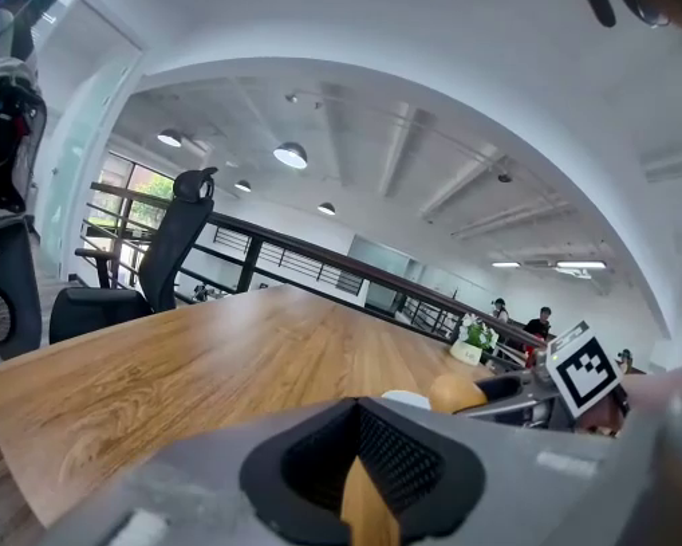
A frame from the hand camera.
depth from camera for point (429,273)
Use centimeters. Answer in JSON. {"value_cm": 523.9}
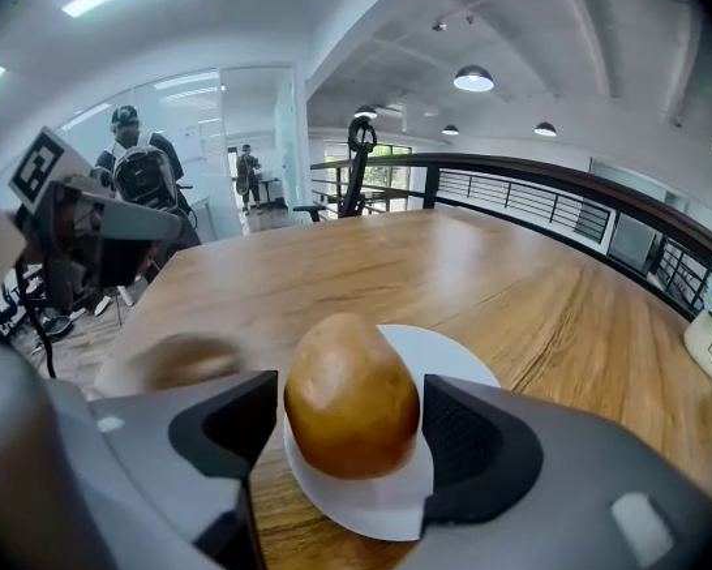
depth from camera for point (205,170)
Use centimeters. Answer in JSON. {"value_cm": 181.2}
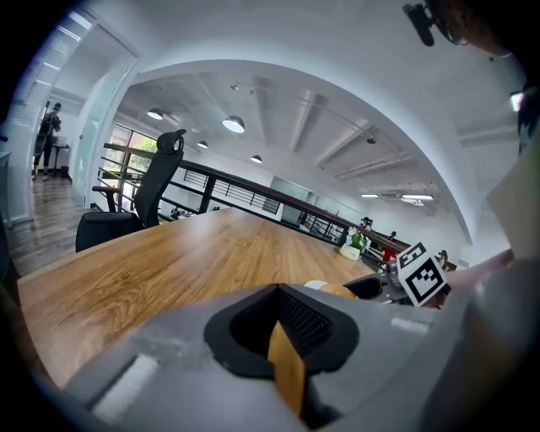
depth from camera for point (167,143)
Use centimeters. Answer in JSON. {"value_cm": 60.1}
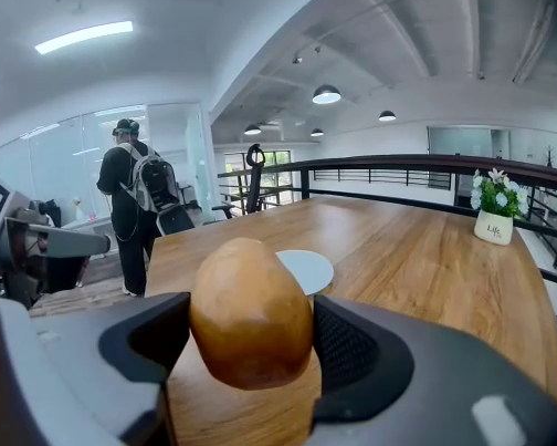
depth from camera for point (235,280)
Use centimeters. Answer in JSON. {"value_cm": 7.8}
